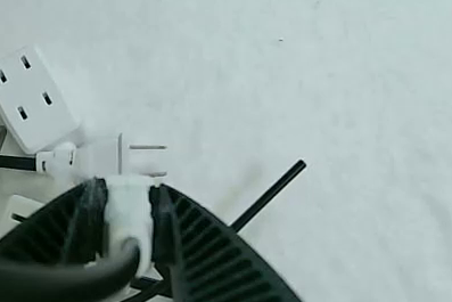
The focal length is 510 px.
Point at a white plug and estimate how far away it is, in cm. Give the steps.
Pixel: (29, 99)
Endpoints: (2, 116), (55, 86)
Size in the image = √((55 − 2)² + (116 − 86)²) = 61 px
Real size ≈ 2.7 cm
Depth = focal length × real size ÷ size in the image = 510 × 2.7 ÷ 61 = 22.6 cm
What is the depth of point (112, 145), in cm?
21.6
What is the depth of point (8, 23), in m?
0.273
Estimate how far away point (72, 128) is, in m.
0.221
